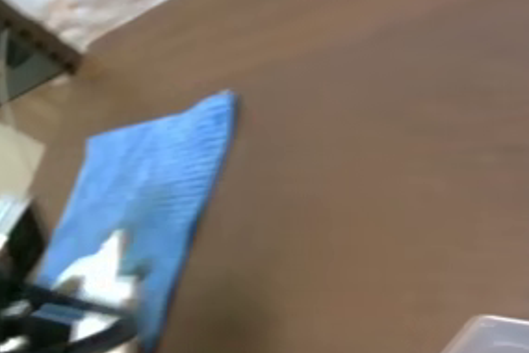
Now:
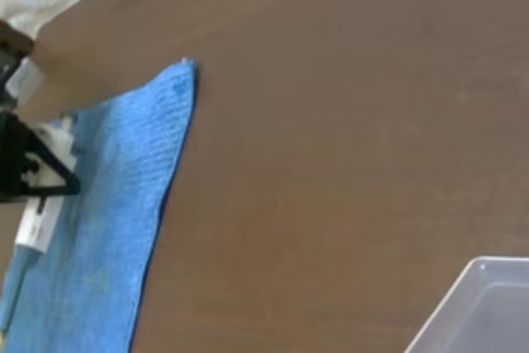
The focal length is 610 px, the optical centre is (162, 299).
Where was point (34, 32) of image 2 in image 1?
[84, 46]
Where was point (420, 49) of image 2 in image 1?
[450, 107]
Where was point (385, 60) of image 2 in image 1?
[416, 114]
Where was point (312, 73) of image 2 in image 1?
[346, 118]
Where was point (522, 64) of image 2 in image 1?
out of view
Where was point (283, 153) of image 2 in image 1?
[311, 192]
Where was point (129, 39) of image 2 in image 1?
[174, 64]
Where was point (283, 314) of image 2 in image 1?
[296, 348]
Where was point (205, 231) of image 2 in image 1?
[230, 259]
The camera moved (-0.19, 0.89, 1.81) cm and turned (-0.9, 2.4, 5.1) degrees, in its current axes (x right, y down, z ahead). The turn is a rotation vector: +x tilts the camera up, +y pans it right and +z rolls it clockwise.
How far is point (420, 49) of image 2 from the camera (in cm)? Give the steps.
Match in image 1: (450, 107)
Lens distortion: small
Corrected for the turn = (450, 107) rotated by (0.9, -2.4, -5.1) degrees = (403, 77)
Parallax in y = 77 − 49 = 28 px
Pixels from centre = 77 − 299 = -222 px
Depth = (focal length × move down − pixels from centre × move ahead) / parallax = (610 × 0.89 − (-222) × 1.81) / 28 = (542.9 − (-401.82)) / 28 = 944.72 / 28 = 33.7 cm
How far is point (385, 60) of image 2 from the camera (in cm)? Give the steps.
Match in image 1: (416, 114)
Lens distortion: small
Corrected for the turn = (416, 114) rotated by (0.9, -2.4, -5.1) degrees = (370, 86)
Parallax in y = 86 − 60 = 26 px
Pixels from centre = 86 − 299 = -213 px
Depth = (focal length × move down − pixels from centre × move ahead) / parallax = (610 × 0.89 − (-213) × 1.81) / 26 = (542.9 − (-385.53)) / 26 = 928.43 / 26 = 35.7 cm
